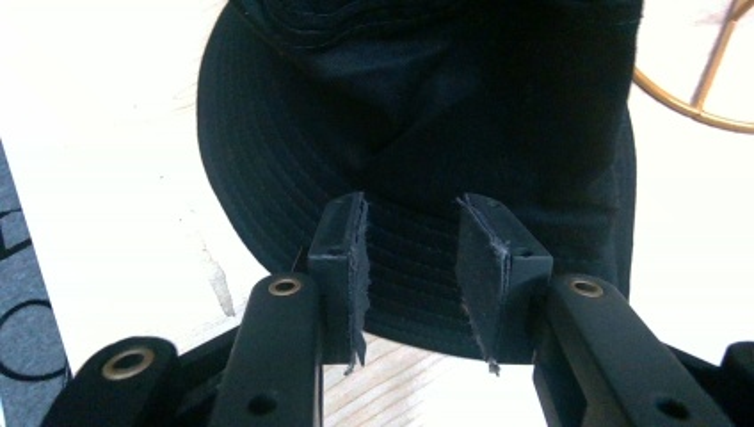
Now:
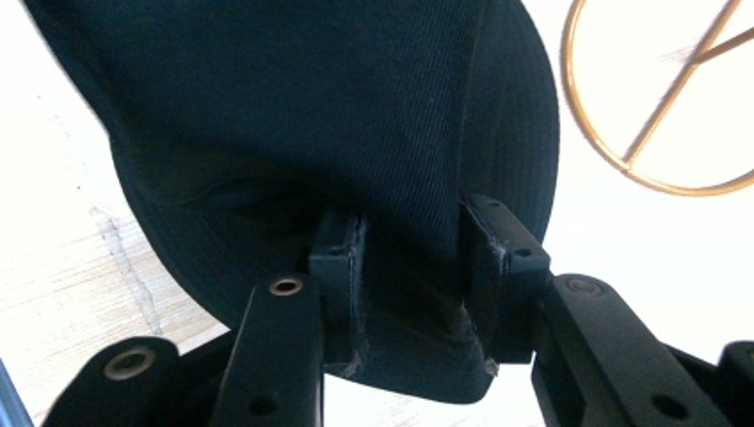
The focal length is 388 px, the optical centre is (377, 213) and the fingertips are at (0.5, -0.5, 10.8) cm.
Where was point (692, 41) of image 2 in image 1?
[722, 5]
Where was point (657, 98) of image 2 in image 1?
[706, 54]
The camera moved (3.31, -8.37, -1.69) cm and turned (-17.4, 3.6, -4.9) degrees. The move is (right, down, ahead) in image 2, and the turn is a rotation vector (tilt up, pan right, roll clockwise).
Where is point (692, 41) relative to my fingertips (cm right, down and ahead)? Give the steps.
Match in image 1: (722, 5)
Lens distortion: small
Without the rotation = (722, 5) rotated by (17.4, -3.6, 4.9) degrees = (776, -123)
Disparity in y = -123 − 41 = -164 px
Pixels from centre = -123 − 213 = -336 px
Depth = (focal length × move down − pixels from centre × move ahead) ÷ disparity = (388 × (-8.37) − (-336) × (-1.69)) ÷ (-164) = (-3247.56 − 567.84) ÷ (-164) = -3815.4 ÷ (-164) = 23.3 cm
Right of the camera ≈ 19.2 cm
Down from the camera ≈ -10.5 cm
From the fingertips = (right, down, depth) − fingertips = (19.2, -10.5, 23.3) − (0.5, -0.5, 10.8) = (18.7, -10.0, 12.5) cm
Between the fingers? no
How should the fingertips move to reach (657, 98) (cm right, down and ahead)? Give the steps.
Match in image 1: (706, 54)
Lens distortion: small
Without the rotation = (706, 54) rotated by (17.4, -3.6, 4.9) degrees = (738, -59)
Disparity in y = -59 − 98 = -157 px
Pixels from centre = -59 − 213 = -272 px
Depth = (focal length × move down − pixels from centre × move ahead) ÷ disparity = (388 × (-8.37) − (-272) × (-1.69)) ÷ (-157) = (-3247.56 − 459.68) ÷ (-157) = -3707.24 ÷ (-157) = 23.6 cm
Right of the camera ≈ 17.3 cm
Down from the camera ≈ -7.1 cm
From the fingertips = (right, down, depth) − fingertips = (17.3, -7.1, 23.6) − (0.5, -0.5, 10.8) = (16.8, -6.6, 12.8) cm
Between the fingers? no
